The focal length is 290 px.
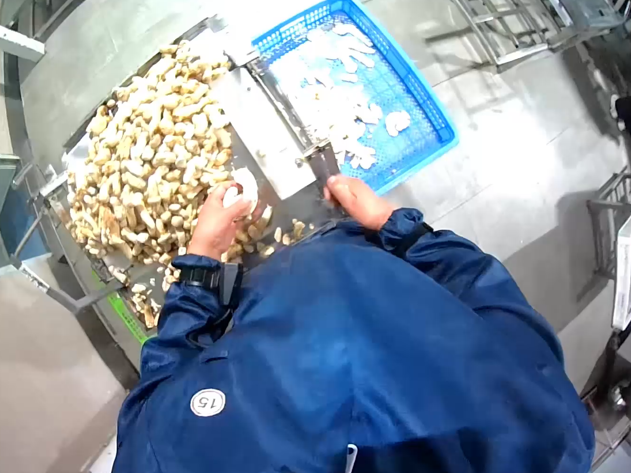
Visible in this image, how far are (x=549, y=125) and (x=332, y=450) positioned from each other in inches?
79.59

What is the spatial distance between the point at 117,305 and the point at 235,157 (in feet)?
2.091

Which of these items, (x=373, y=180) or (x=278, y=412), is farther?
(x=373, y=180)

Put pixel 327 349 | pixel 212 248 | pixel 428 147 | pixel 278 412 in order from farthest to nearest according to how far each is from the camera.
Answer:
pixel 428 147 > pixel 212 248 > pixel 327 349 > pixel 278 412

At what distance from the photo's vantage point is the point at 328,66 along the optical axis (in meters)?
0.764

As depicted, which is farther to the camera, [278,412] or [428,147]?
[428,147]

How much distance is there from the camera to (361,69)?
775 millimetres

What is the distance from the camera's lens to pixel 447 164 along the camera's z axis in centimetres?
134.0

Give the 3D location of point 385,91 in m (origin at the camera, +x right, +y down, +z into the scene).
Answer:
(0.215, -0.432, 0.779)

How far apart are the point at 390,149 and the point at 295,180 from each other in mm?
366

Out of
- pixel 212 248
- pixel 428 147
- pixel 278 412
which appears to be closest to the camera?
pixel 278 412

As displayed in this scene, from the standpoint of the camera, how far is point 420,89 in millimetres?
734

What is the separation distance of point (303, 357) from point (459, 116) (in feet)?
4.886

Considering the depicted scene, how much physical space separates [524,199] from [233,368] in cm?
164.9

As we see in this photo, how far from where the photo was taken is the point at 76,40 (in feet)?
3.296

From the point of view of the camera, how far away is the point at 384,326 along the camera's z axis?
0.703ft

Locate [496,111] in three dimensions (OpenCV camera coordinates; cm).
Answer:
(101.5, -67.8, 127.5)

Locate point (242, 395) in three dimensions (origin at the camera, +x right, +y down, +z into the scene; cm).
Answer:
(-5.6, 12.7, 20.3)

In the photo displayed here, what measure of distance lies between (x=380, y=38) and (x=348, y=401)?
0.890m

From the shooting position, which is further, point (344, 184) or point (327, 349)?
point (344, 184)

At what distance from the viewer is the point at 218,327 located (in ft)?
1.343

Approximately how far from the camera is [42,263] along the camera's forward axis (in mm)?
1039

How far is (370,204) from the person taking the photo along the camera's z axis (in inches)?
17.82
